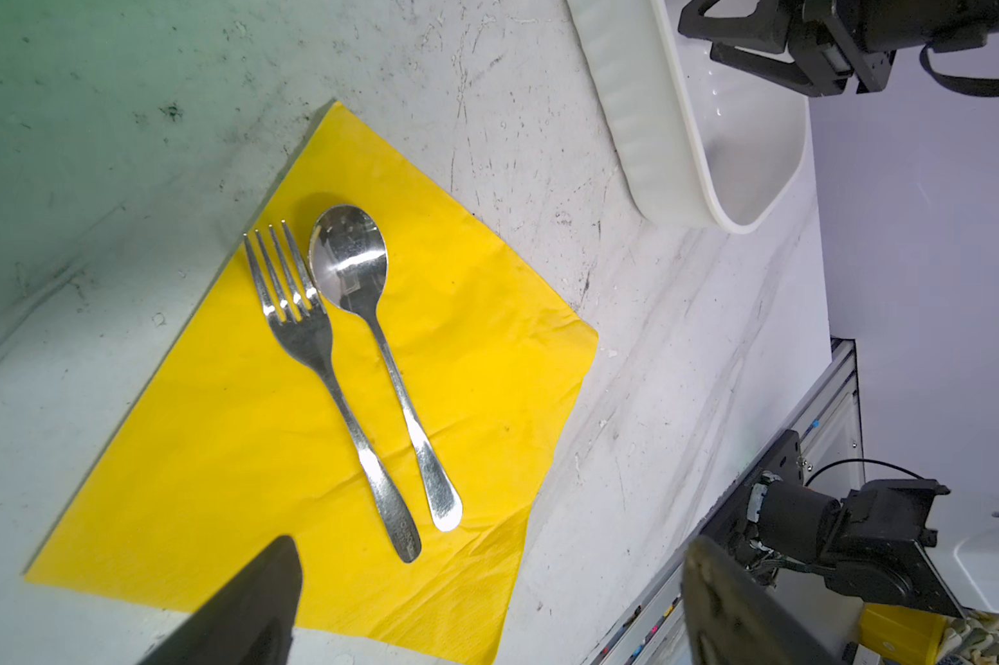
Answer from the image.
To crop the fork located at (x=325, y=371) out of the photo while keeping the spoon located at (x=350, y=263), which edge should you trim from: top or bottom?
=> bottom
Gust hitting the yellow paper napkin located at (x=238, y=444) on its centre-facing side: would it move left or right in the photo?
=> left
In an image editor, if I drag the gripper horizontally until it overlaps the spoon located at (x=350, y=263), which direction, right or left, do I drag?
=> left
